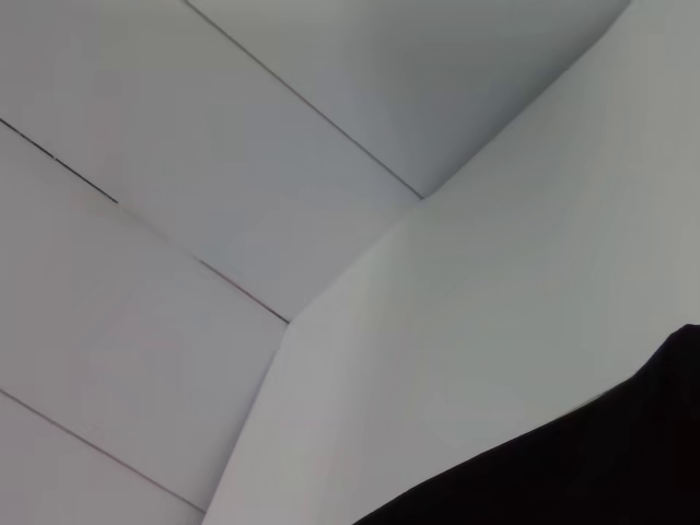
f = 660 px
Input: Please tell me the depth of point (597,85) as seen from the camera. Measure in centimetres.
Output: 75.8 cm
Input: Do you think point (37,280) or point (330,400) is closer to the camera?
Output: point (330,400)
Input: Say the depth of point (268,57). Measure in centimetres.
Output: 93.9 cm
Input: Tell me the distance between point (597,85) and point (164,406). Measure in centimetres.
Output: 76.7 cm
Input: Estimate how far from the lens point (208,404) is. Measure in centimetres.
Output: 108.2 cm
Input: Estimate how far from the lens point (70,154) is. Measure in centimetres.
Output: 105.9 cm
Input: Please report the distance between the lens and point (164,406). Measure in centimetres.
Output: 104.0 cm
